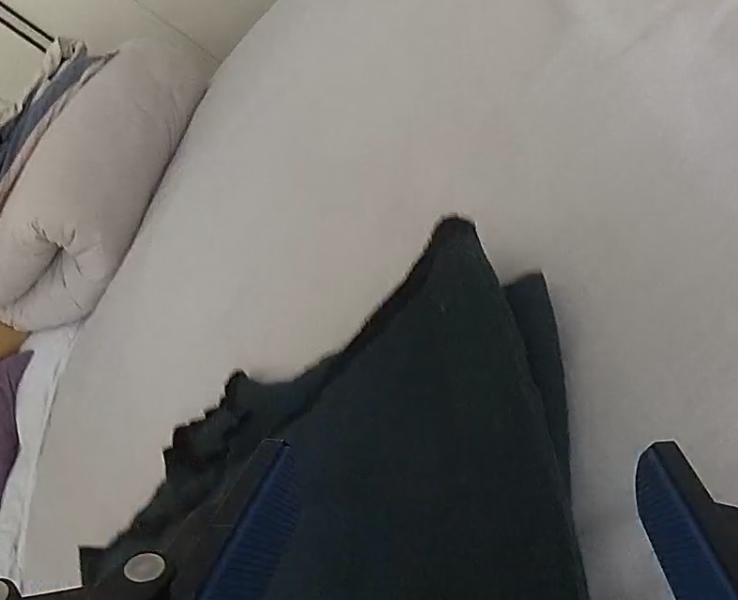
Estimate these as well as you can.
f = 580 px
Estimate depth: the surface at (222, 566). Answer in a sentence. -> Seen from the camera, the surface at (222, 566) lies at a depth of 0.081m.
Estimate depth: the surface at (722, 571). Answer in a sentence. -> Seen from the camera, the surface at (722, 571) lies at a depth of 0.064m.
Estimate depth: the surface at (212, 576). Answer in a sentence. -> Seen from the camera, the surface at (212, 576) lies at a depth of 0.077m.
